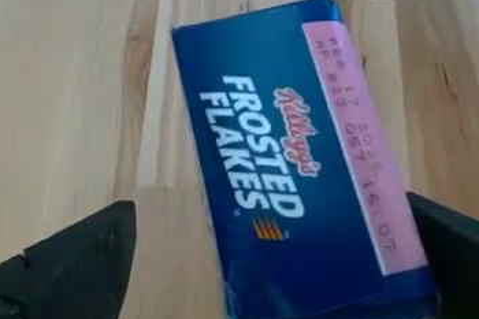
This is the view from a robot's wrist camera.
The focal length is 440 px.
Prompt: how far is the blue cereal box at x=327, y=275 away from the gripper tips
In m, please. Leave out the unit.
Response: 0.029

